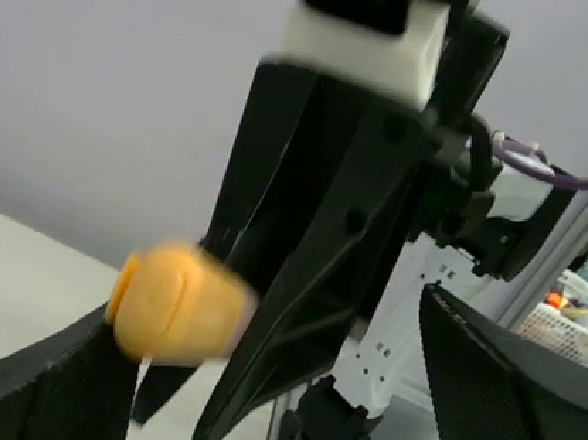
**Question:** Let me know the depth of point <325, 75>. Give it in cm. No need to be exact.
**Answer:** 19

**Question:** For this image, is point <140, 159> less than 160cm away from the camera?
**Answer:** yes

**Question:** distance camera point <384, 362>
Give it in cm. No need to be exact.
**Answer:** 57

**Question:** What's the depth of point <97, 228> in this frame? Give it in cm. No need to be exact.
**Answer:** 91

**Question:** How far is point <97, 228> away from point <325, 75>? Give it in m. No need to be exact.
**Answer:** 0.79

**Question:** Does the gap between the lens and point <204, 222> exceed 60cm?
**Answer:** yes

